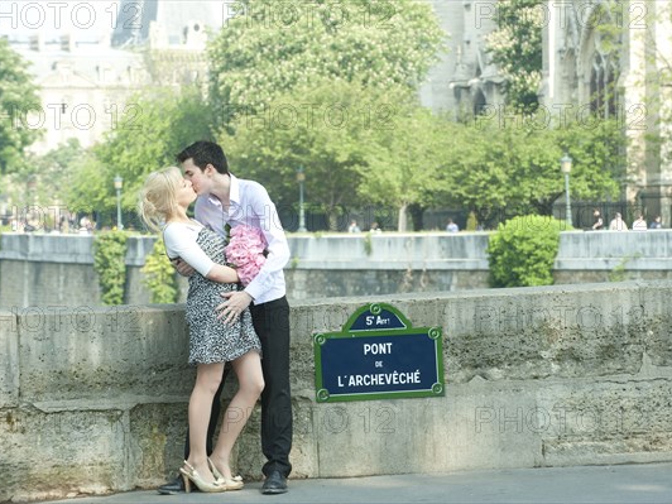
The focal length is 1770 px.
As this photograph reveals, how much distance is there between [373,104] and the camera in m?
55.0

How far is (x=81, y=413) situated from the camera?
7.97 meters

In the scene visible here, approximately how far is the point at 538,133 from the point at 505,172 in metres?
1.42

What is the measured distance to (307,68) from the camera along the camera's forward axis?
58.6 metres

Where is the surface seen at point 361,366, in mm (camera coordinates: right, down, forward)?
(121, 535, 8249)

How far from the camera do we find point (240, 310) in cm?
761

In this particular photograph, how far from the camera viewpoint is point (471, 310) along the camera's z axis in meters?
8.37

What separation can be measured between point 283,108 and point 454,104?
20.7 meters

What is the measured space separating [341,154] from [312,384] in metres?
44.2

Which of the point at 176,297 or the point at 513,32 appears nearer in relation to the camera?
the point at 176,297

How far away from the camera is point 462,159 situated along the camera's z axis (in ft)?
160

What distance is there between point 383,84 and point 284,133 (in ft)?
21.2

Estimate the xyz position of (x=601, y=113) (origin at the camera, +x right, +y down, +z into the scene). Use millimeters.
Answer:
(7598, -3971, 50582)

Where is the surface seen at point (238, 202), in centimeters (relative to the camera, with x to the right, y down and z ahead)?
(-43, -22, 785)

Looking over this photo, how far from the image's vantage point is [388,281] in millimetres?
41619

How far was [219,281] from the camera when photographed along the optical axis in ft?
25.1

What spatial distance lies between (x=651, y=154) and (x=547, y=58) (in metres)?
11.3

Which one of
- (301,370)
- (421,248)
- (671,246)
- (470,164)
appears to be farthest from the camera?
(470,164)

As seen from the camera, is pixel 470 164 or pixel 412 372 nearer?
pixel 412 372

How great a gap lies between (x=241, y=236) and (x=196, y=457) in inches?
38.6

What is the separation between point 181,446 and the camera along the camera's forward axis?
8.13 metres

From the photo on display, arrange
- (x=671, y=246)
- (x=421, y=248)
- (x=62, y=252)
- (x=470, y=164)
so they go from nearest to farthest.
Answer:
1. (x=671, y=246)
2. (x=421, y=248)
3. (x=470, y=164)
4. (x=62, y=252)
